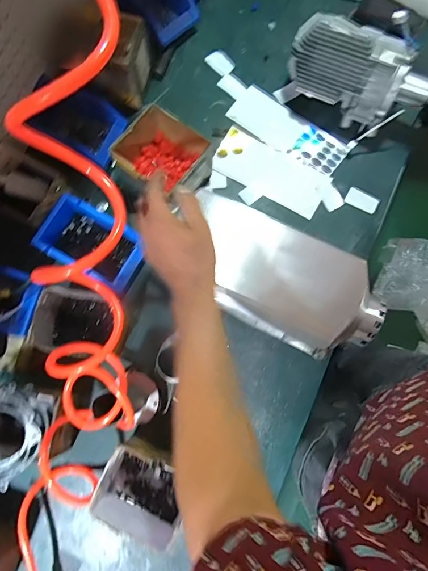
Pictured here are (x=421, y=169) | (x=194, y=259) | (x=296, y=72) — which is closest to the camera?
(x=194, y=259)

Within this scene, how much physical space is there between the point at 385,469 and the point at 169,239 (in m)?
0.291

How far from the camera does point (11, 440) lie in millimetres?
665

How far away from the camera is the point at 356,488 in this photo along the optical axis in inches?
10.12

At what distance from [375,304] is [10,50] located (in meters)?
0.760

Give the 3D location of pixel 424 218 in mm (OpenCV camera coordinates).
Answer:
(964, -305, 1627)

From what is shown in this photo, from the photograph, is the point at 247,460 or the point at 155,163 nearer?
the point at 247,460

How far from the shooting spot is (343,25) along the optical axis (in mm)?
668

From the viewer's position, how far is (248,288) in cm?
50.5

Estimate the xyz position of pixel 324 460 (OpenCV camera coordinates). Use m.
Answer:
(0.166, 0.262, 0.535)

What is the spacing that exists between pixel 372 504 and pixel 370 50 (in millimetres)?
719

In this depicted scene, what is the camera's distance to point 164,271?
16.49 inches

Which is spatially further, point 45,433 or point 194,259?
point 45,433

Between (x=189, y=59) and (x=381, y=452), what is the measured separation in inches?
33.30

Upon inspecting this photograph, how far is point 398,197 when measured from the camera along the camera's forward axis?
5.386ft

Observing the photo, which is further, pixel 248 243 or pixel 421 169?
pixel 421 169

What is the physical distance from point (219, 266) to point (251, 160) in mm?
353

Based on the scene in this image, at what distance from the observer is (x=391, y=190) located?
753mm

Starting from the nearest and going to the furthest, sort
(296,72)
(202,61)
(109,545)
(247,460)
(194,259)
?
(247,460), (194,259), (109,545), (296,72), (202,61)

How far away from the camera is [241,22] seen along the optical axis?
82.4 centimetres

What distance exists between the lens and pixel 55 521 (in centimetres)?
62.7

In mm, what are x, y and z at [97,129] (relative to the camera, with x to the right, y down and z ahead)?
(-259, -346, 792)

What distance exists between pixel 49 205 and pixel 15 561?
60.3cm
